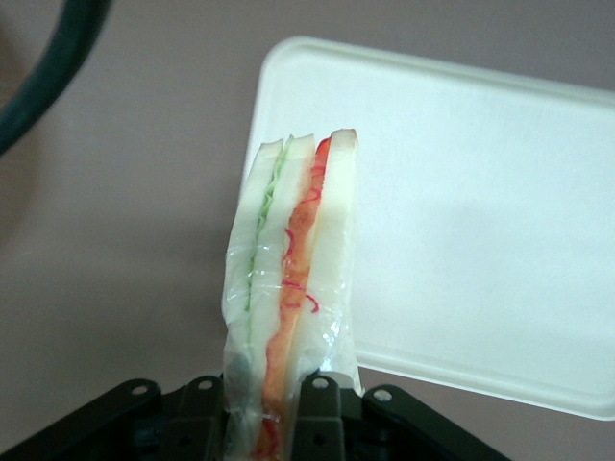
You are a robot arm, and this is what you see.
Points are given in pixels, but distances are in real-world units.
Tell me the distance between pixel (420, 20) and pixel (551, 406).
362 millimetres
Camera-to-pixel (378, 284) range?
338 millimetres
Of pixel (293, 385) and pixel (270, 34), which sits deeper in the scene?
Pixel (270, 34)
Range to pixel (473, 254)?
328 millimetres
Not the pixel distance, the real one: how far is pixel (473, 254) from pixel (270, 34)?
260 millimetres
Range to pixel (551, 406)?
340 millimetres
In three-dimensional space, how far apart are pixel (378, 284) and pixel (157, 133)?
243 millimetres
